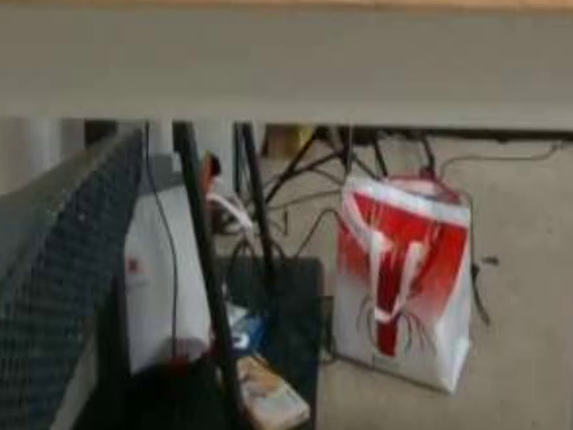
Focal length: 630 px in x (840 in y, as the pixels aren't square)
Operator: depth of the black cart @ (241, 418)
[metres] Digits only.
Robot: 1.17
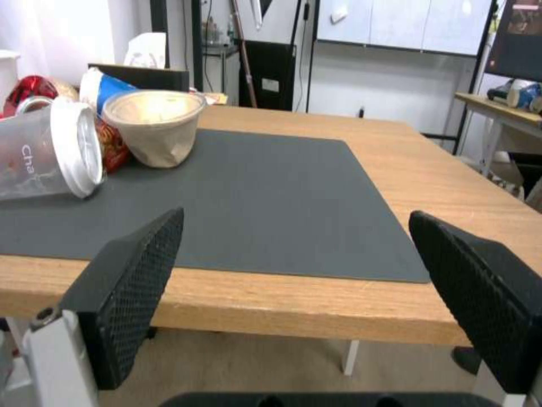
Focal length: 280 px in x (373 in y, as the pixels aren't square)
Operator: depth of the tan paper bowl @ (156, 127)
[metres] Digits only.
Robot: 0.36
